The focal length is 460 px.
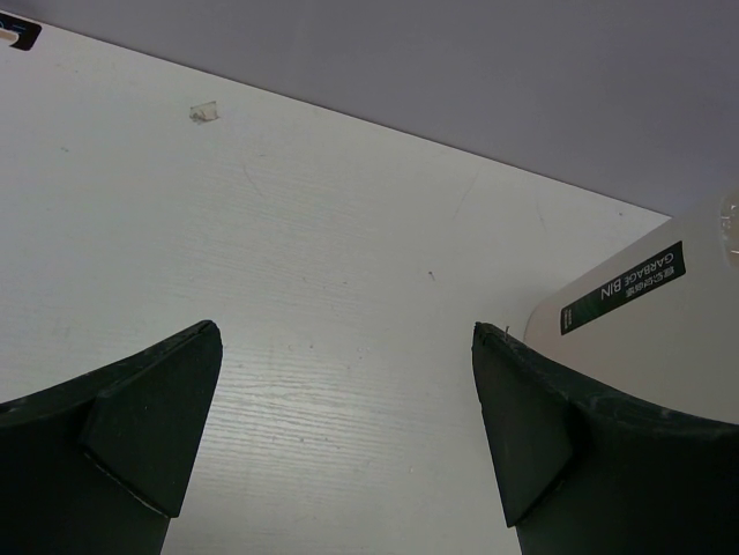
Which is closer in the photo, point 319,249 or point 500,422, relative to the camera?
point 500,422

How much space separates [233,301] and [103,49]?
0.28 metres

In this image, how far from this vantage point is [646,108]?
45.4 cm

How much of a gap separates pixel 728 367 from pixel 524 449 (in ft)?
0.78

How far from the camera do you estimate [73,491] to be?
74mm

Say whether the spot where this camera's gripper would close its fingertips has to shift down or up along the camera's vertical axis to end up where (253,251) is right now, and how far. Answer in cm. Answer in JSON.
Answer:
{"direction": "up", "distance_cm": 4.3}

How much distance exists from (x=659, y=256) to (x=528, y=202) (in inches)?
8.54

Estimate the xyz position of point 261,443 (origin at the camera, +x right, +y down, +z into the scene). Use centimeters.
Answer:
(-7.3, 11.9, 33.4)

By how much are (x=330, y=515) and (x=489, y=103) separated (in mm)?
407

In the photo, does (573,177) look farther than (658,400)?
Yes

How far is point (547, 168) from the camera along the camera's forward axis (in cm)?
54.0

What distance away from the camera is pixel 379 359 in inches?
15.36

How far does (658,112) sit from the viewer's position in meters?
0.46

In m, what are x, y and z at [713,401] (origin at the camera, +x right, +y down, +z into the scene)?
(0.215, 0.073, 0.274)

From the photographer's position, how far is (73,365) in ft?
1.03

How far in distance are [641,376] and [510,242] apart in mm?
213

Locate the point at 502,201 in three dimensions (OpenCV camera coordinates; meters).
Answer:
(0.161, -0.091, 0.513)

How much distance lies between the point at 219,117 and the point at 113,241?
0.16m

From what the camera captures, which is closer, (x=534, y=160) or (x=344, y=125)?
(x=344, y=125)

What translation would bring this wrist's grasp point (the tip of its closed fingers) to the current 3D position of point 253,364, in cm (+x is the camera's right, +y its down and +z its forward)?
(-7.9, 4.8, 20.5)

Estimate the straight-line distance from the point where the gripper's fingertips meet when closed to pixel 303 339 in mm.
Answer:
232

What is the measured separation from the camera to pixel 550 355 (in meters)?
0.41

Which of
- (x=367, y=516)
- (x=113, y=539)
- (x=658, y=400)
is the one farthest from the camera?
(x=367, y=516)

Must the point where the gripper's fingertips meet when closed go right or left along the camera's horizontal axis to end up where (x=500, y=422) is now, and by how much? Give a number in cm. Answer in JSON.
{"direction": "right", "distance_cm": 4.2}

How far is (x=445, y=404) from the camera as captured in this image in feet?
1.29

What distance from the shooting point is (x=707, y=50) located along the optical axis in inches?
15.55

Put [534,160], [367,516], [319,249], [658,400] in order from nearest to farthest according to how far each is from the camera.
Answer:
[658,400] < [367,516] < [319,249] < [534,160]
